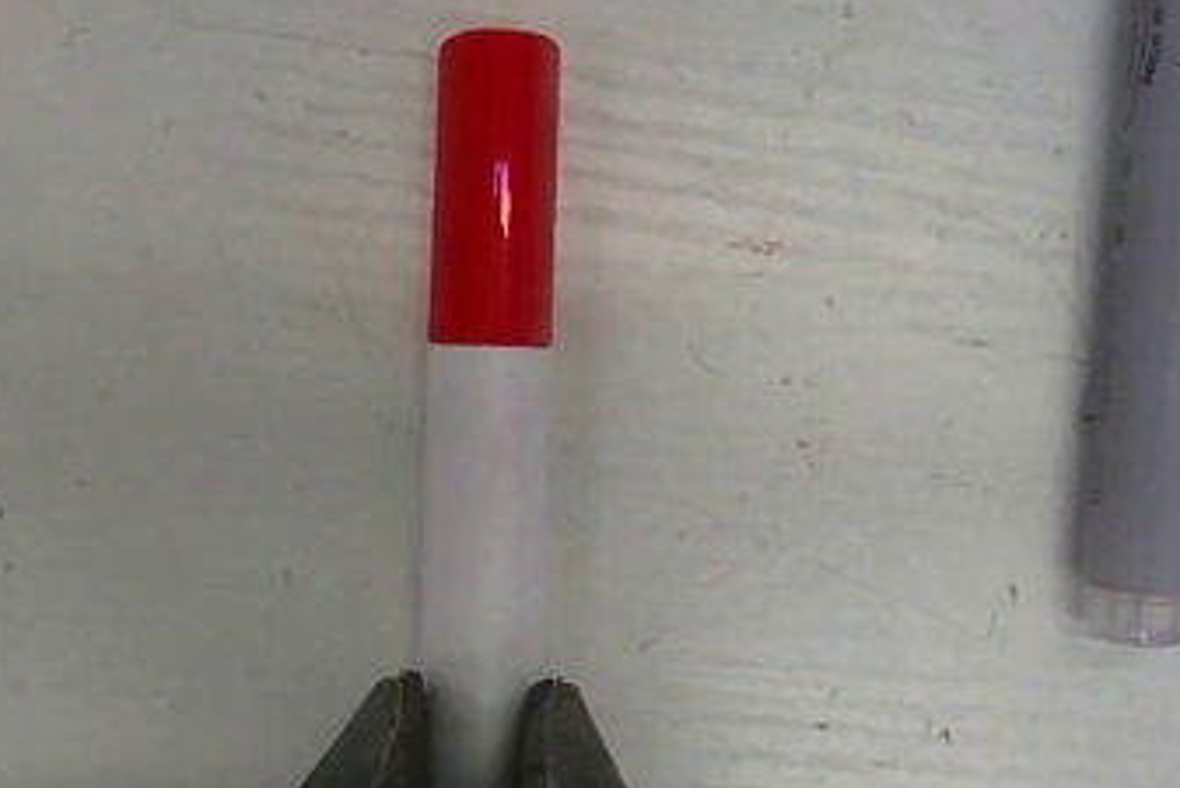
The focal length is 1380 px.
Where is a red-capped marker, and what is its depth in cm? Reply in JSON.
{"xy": [481, 632], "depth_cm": 14.0}
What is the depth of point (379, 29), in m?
0.140
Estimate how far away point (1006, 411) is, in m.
0.147
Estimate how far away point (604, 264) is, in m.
0.144
